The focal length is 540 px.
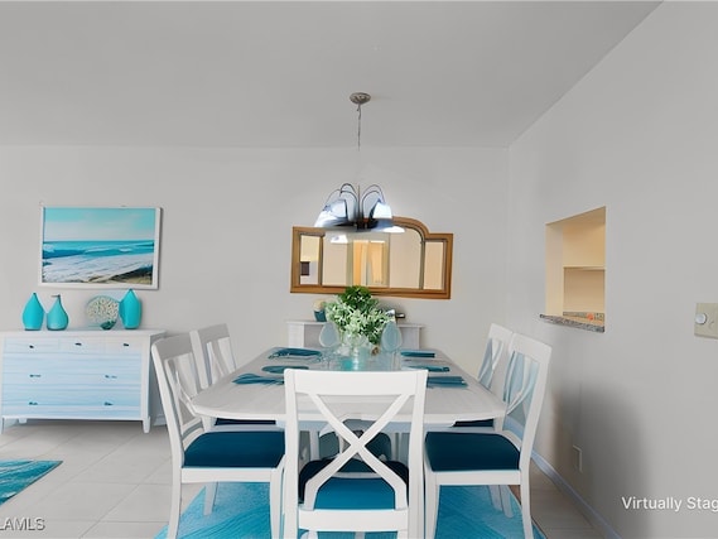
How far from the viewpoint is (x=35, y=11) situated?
2267 mm

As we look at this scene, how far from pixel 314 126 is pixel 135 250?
189 cm

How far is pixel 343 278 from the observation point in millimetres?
4473

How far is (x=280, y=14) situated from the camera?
88.8 inches

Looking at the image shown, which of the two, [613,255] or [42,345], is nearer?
[613,255]

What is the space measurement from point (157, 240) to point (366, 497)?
334 centimetres

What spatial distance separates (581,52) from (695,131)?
0.89 m

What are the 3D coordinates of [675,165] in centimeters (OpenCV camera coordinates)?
(119, -39, 201)

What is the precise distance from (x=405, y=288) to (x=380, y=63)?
6.83 feet

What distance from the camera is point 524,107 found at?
3.41m

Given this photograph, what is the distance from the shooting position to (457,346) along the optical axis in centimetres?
441

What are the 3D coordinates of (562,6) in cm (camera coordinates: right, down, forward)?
(81, -105, 215)

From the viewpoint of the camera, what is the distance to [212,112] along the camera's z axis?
3.62 m

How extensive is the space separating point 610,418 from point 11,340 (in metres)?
4.21

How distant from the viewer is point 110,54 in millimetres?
2690

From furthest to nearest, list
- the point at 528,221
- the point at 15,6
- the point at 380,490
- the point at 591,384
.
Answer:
the point at 528,221 → the point at 591,384 → the point at 15,6 → the point at 380,490

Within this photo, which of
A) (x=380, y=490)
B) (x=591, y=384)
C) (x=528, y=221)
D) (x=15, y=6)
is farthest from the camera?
(x=528, y=221)

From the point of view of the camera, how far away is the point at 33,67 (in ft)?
9.47

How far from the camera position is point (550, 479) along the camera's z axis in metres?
3.31

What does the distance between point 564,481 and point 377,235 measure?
7.37ft

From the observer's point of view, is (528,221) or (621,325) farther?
(528,221)

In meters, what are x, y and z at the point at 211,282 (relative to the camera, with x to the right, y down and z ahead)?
(-1.24, 0.11, 4.52)
